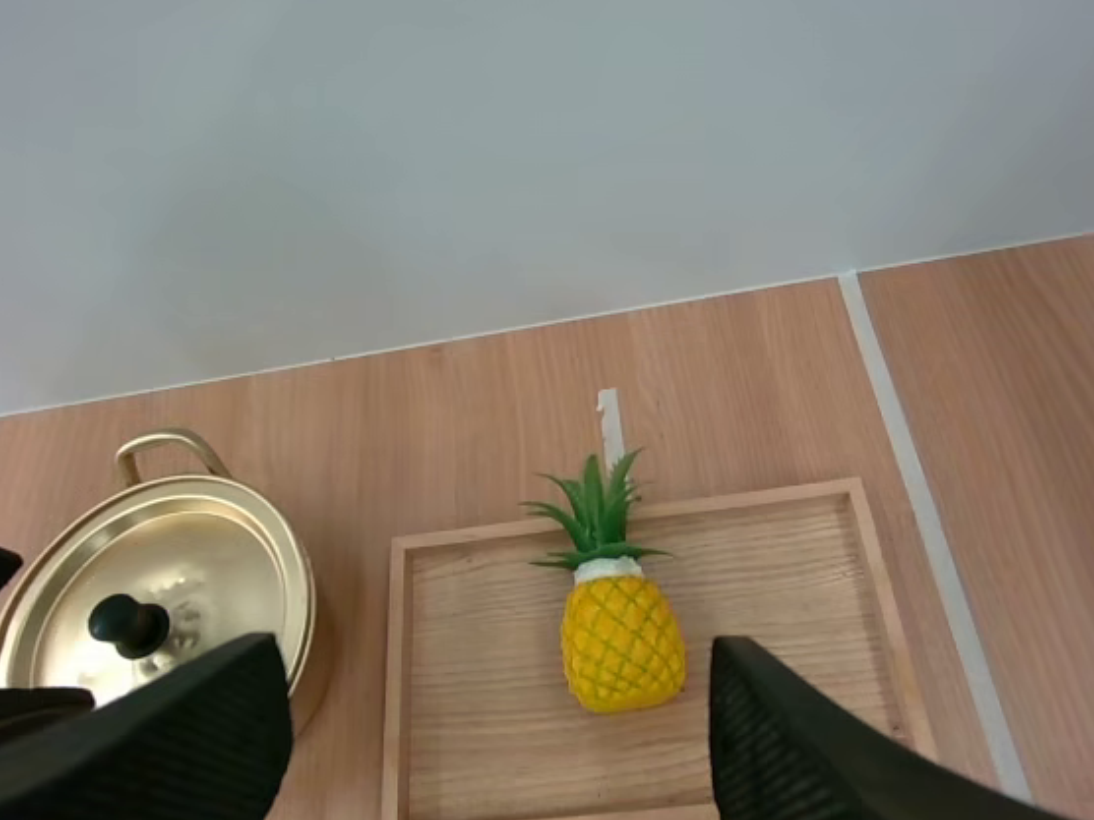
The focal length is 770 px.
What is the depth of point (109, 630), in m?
0.345
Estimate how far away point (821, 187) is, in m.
0.417
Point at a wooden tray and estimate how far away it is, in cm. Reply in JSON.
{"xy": [443, 765], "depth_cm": 38.6}
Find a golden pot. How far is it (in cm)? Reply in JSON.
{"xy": [158, 594], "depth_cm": 37.9}
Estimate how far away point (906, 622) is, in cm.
38.9
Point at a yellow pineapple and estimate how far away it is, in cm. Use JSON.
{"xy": [618, 620], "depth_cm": 34.7}
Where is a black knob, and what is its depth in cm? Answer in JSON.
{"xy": [128, 624], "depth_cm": 34.8}
